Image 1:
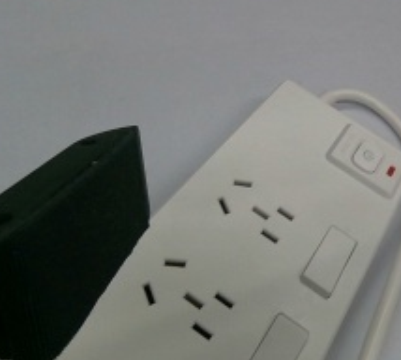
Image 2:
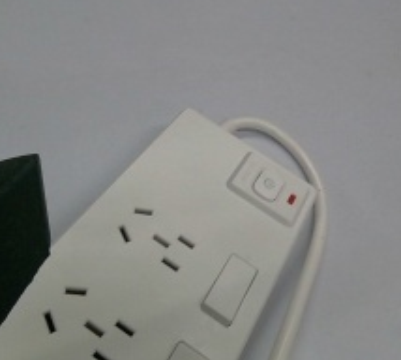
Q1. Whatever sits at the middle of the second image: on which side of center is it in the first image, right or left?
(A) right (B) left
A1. A

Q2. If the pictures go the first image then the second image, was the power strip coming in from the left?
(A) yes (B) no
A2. B

